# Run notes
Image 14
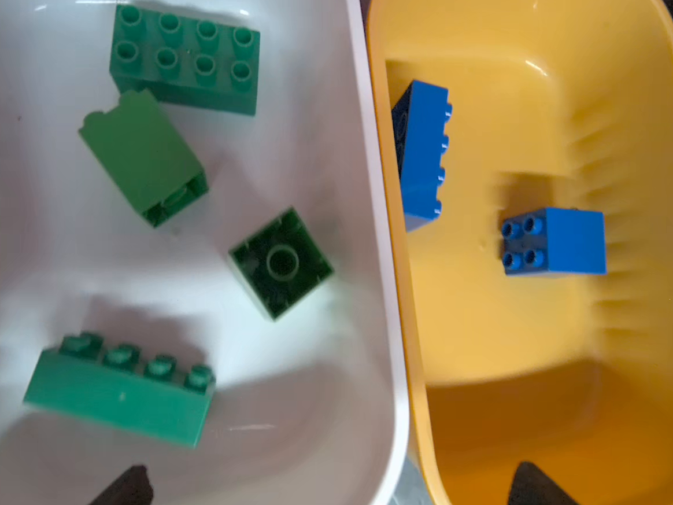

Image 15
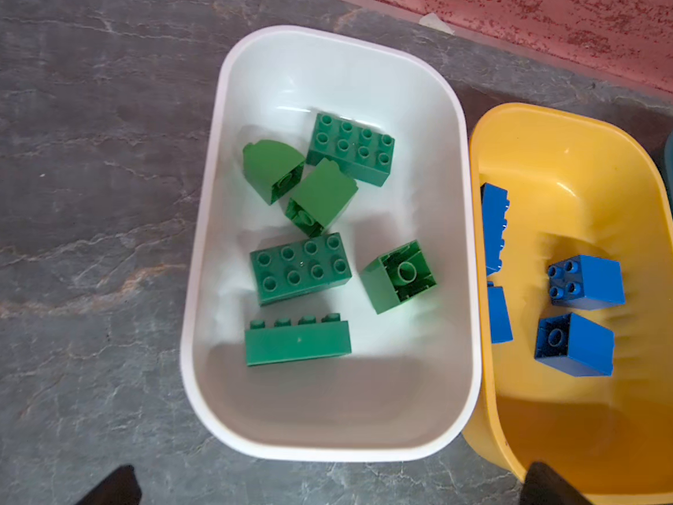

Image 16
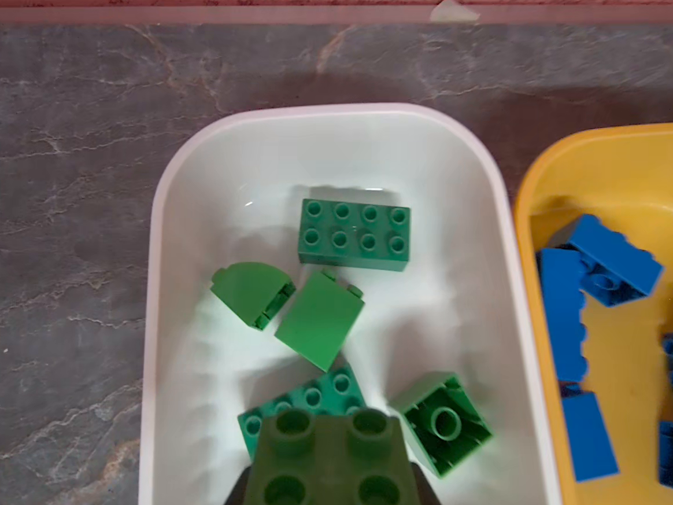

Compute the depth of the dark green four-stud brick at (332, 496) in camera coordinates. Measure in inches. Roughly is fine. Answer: about 3 inches
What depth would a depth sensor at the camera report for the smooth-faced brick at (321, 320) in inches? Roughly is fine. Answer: about 8 inches
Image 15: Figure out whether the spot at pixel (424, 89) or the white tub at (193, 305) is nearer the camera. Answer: the white tub at (193, 305)
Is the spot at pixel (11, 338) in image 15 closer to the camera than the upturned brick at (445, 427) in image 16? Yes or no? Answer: no
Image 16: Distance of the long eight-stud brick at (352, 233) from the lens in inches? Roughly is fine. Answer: about 9 inches
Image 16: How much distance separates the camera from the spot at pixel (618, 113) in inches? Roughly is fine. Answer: about 11 inches
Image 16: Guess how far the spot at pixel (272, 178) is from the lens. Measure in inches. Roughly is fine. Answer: about 9 inches
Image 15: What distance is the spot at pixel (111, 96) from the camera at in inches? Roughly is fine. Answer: about 11 inches
